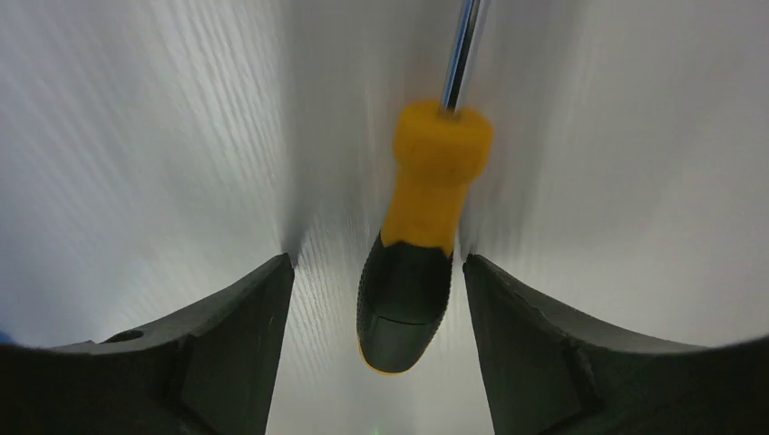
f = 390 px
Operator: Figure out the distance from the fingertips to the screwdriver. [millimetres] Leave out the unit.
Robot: 62
